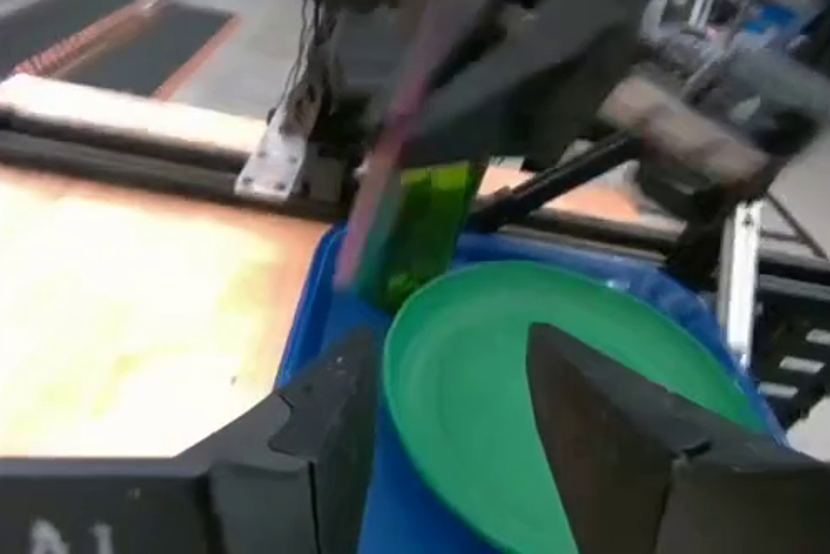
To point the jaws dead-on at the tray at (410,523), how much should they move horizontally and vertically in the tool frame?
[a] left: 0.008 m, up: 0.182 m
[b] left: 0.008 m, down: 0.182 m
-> [b] left: 0.008 m, down: 0.182 m
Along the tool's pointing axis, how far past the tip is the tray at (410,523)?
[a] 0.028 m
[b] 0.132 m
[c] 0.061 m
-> [b] 0.132 m
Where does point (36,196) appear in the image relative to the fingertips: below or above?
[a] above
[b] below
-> [a] above
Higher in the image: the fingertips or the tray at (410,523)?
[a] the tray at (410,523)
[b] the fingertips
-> [b] the fingertips
